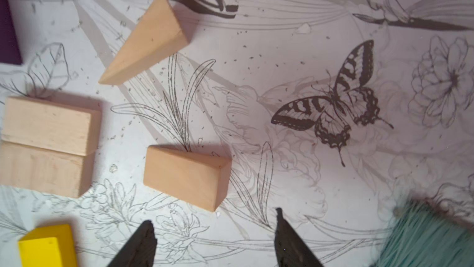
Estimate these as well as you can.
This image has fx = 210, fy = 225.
To grasp the small beige block at 31,168, the jaws have to slide left.
The gripper's remaining advance to be level with the yellow bar at 48,255 is 1.2 in.
With the gripper as reference, the yellow bar at 48,255 sits to the left.
The camera depth at the small beige block at 31,168 is 5.8 in.
